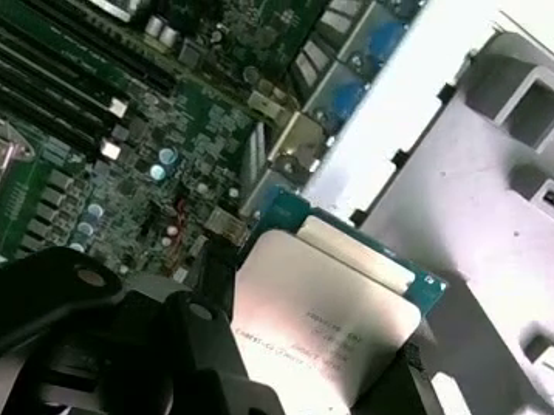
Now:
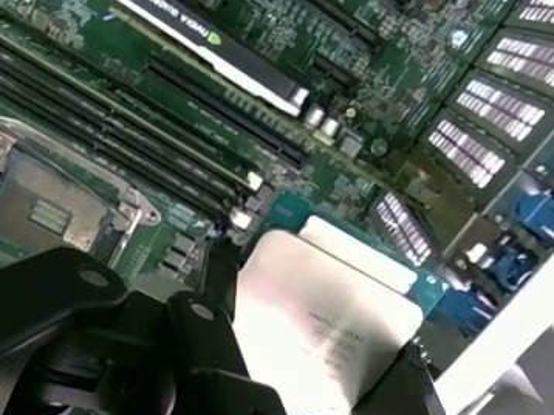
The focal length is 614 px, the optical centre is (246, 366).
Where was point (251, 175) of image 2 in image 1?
[114, 102]
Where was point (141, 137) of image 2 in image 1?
[6, 64]
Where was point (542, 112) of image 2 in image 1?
[363, 3]
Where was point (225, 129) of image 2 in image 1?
[91, 56]
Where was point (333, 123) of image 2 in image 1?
[169, 30]
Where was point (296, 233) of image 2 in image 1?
moved
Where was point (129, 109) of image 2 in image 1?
out of view
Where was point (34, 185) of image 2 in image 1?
out of view
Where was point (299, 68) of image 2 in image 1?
out of view
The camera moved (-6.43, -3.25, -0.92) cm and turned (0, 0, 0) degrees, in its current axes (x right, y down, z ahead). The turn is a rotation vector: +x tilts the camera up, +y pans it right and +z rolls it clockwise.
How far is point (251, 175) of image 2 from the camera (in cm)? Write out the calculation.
Match in image 1: (114, 102)
Lens distortion: small
Corrected for the turn = (114, 102) rotated by (0, 0, 0) degrees = (114, 102)
Disparity in x = 114 − 251 = -137 px
Pixels from centre = 114 − 246 = -132 px
Depth = (focal length × move right − pixels from centre × move ahead) ÷ disparity = (614 × (-6.43) − (-132) × (-0.92)) ÷ (-137) = (-3948.02 − 121.44) ÷ (-137) = -4069.46 ÷ (-137) = 29.7 cm
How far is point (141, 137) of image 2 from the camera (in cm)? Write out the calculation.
Match in image 1: (6, 64)
Lens distortion: small
Corrected for the turn = (6, 64) rotated by (0, 0, 0) degrees = (6, 64)
Disparity in x = 6 − 141 = -135 px
Pixels from centre = 6 − 246 = -240 px
Depth = (focal length × move right − pixels from centre × move ahead) ÷ disparity = (614 × (-6.43) − (-240) × (-0.92)) ÷ (-135) = (-3948.02 − 220.8) ÷ (-135) = -4168.82 ÷ (-135) = 30.9 cm
